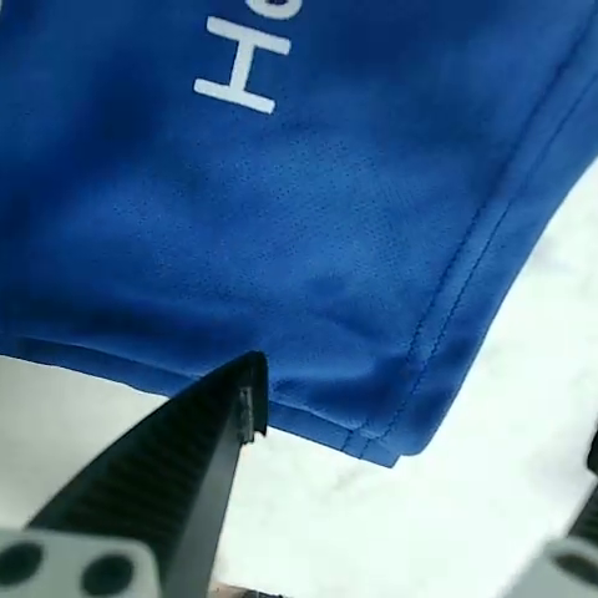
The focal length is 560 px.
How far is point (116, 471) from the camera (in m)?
0.093
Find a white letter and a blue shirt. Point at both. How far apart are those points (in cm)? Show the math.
White letter: at (238, 69), depth ≈ 13.3 cm
Blue shirt: at (263, 186), depth ≈ 14.9 cm
Offset in the image plane ≈ 2.5 cm
Depth offset = 14.9 − 13.3 = 1.6 cm
Total distance = √(offset in the image plane² + depth offset²) = √(2.5² + 1.6²) = 3.0 cm
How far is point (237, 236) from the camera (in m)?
0.157
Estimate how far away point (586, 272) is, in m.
0.157
